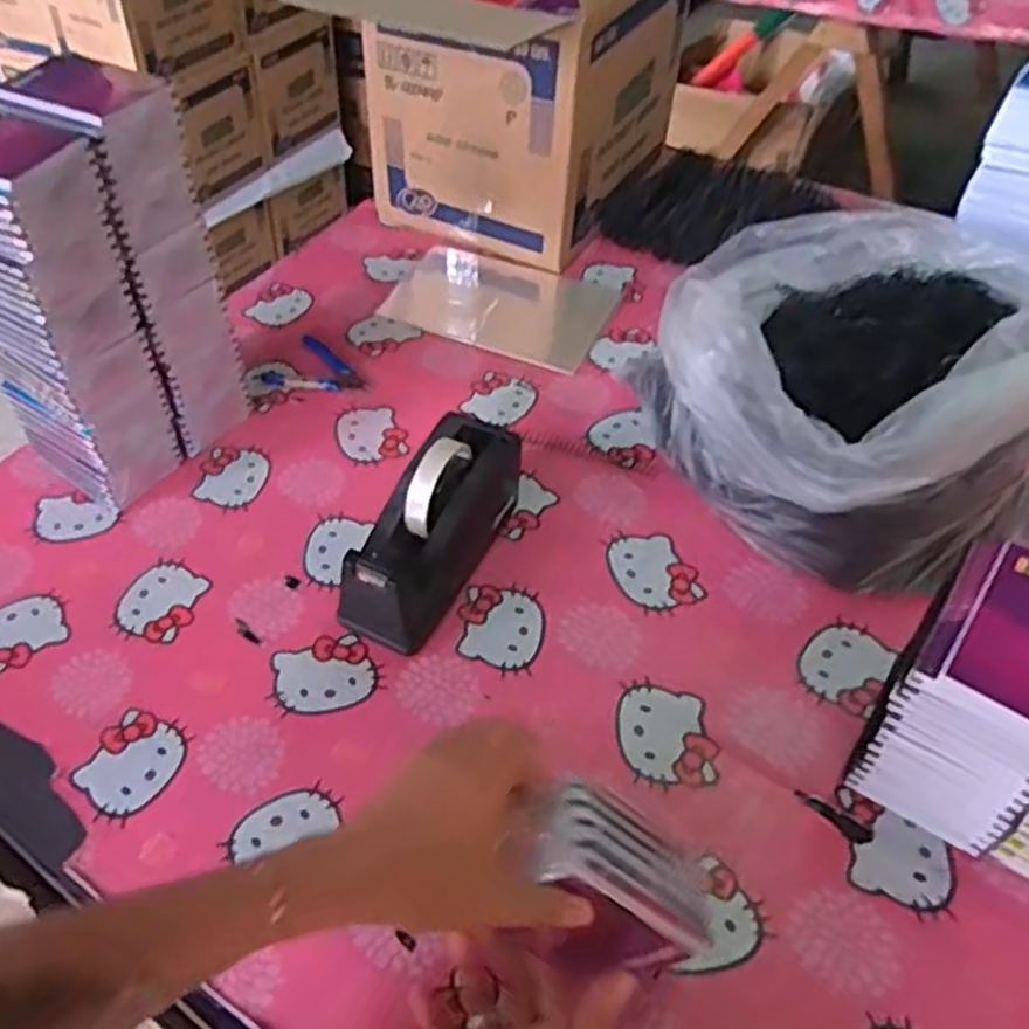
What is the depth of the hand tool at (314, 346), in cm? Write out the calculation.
Edge pixels: (255, 376), (364, 383)
True span across the view ≈ 12.1 cm
Span in the image = sqrt((364 - 255)^2 + (383 - 376)^2) = 109 px
Focal length ≈ 870 px
Depth = focal length * true span / span in the image = 870 * 12.1 / 109 = 96.6 cm
